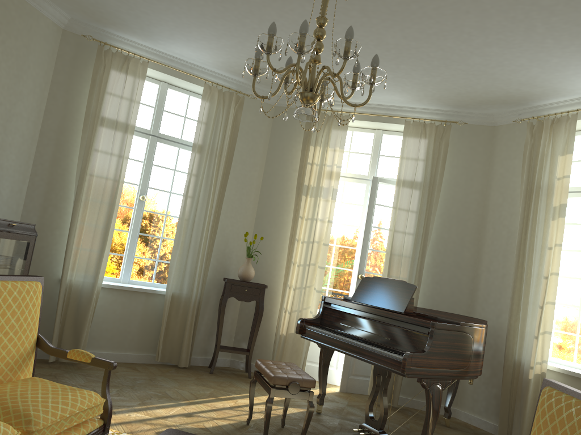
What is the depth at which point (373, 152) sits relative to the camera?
6706 millimetres

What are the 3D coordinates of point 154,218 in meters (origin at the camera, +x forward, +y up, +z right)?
(6.25, -0.01, -1.70)

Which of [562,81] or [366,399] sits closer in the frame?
[562,81]

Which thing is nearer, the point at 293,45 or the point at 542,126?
the point at 293,45

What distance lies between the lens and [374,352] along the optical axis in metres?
4.06

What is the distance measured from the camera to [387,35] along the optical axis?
456cm

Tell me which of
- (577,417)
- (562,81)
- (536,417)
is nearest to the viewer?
(577,417)

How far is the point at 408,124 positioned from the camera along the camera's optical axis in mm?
6192

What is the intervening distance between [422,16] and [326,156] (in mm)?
2488

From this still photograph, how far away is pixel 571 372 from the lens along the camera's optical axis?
4.78 m

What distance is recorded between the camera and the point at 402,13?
415 cm

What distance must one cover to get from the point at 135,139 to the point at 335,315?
3.24 m

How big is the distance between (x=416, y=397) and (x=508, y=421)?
3.60ft

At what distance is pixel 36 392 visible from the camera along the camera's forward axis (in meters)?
2.43

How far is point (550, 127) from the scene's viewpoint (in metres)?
5.29

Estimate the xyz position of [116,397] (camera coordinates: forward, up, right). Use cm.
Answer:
(445, -159, -154)

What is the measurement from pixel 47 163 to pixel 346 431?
405 cm

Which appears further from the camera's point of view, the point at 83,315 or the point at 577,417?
the point at 83,315

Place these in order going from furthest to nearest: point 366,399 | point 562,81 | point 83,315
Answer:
point 366,399, point 83,315, point 562,81

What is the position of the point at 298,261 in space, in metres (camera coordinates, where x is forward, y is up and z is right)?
(6.22, -0.55, 0.09)

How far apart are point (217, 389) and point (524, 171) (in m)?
4.04

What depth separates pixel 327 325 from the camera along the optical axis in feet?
16.2

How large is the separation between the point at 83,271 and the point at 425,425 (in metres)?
3.71
